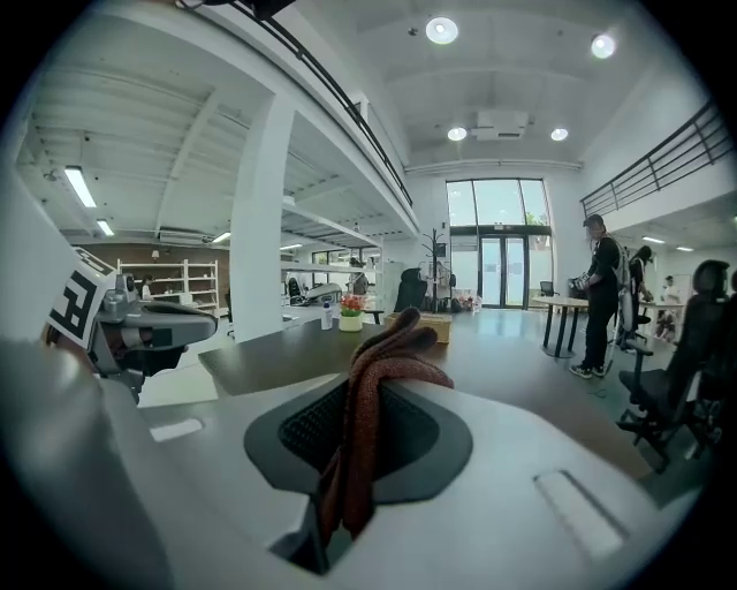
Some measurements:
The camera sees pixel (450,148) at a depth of 4.3 meters.
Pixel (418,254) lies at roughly 5.3 meters from the camera.
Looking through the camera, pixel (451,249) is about 5.1 meters away.
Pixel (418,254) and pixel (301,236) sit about 4.1 meters from each other.
